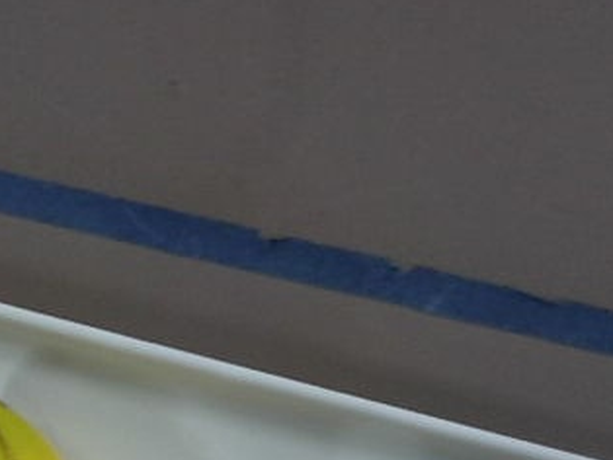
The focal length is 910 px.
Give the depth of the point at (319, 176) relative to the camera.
The depth is 8.4 in.
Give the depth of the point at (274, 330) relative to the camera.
The depth is 8.2 in.
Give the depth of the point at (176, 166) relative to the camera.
The depth is 8.3 in.
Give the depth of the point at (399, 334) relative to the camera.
The depth is 8.2 in.
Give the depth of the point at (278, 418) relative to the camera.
The depth is 8.0 in.
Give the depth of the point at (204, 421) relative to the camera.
The depth is 8.0 in.
